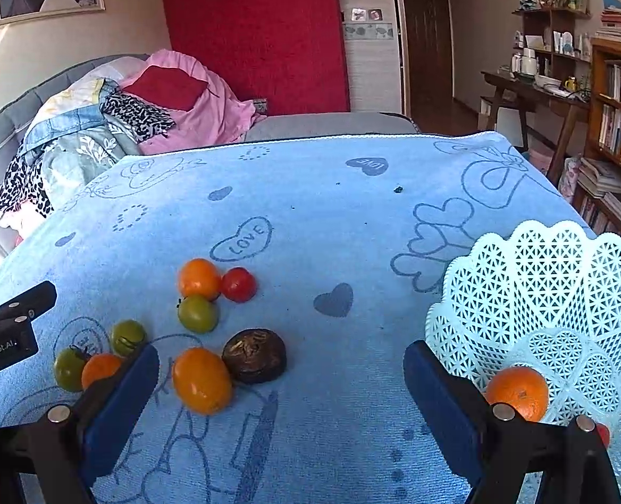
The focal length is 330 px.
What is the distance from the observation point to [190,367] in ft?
0.574

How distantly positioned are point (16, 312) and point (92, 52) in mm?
2687

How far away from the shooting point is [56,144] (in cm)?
89.6

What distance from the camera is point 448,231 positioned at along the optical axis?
0.313 m

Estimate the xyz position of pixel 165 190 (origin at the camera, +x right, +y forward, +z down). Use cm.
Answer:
(-21.4, 44.8, -9.3)

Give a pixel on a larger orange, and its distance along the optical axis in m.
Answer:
[202, 378], 0.171 m

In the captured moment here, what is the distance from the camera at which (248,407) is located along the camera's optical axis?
18.5 cm

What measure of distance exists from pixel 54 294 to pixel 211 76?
87.23 inches

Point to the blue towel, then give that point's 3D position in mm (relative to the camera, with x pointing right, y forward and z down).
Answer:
(335, 206), at (29, 372, -52)

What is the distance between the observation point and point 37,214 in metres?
0.894

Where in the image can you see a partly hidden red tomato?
[604,434]

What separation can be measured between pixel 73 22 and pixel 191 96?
1282 mm

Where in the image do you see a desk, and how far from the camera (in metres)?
(532, 94), 1.401 metres

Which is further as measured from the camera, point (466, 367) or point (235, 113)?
point (235, 113)

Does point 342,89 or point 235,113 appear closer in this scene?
point 235,113

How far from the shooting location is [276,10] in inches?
96.09

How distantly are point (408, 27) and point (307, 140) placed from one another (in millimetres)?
5200

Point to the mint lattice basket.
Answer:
(575, 280)

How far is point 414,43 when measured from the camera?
14.195 ft

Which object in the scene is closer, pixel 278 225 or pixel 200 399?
pixel 200 399

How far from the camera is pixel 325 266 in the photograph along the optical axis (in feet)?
0.950

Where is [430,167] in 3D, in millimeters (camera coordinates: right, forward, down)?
(173, 435, -120)

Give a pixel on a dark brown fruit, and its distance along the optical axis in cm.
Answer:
[254,355], 19.3 cm
